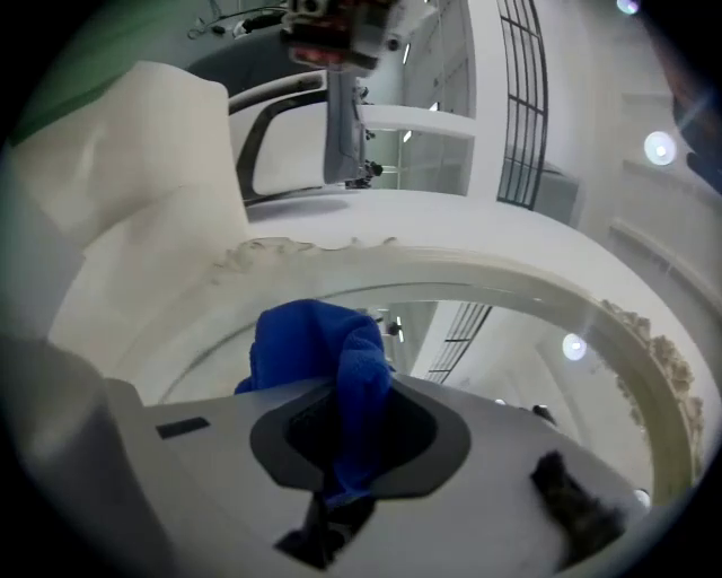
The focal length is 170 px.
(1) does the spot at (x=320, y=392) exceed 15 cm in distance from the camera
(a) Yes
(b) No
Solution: b
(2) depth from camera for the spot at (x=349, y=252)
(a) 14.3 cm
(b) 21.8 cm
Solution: b
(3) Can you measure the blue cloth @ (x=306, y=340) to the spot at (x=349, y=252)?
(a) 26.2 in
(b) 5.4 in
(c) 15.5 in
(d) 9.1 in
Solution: b
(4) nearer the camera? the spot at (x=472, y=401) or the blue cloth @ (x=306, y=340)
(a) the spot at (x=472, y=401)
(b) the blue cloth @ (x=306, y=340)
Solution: a
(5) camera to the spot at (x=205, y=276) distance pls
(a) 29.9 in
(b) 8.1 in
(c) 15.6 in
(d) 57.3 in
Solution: b
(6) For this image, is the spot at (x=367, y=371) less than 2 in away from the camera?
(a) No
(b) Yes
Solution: a
